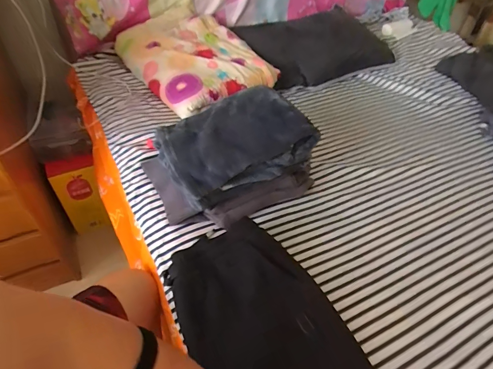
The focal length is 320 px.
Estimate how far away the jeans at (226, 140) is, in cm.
72.2
